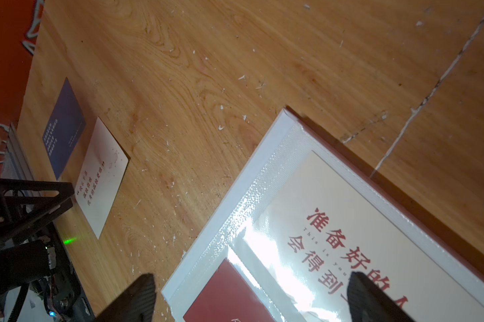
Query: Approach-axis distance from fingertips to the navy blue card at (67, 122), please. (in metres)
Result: 0.300 metres
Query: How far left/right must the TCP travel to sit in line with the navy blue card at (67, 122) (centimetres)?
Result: left: 31.7 centimetres
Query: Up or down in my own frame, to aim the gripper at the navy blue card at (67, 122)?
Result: down
